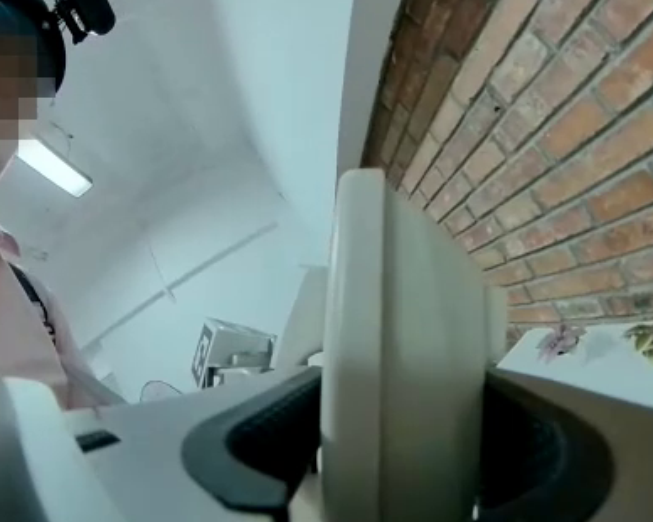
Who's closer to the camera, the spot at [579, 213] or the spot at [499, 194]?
The spot at [579, 213].
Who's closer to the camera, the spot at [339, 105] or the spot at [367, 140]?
The spot at [339, 105].
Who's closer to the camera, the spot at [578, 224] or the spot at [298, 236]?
The spot at [578, 224].
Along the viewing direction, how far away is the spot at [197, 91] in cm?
Around 179.8 centimeters.
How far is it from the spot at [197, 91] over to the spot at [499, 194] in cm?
Around 233.5 centimeters.
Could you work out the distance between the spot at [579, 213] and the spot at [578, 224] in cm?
Around 2.1 centimeters.
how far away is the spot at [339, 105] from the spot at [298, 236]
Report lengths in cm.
Around 192.8 centimeters.
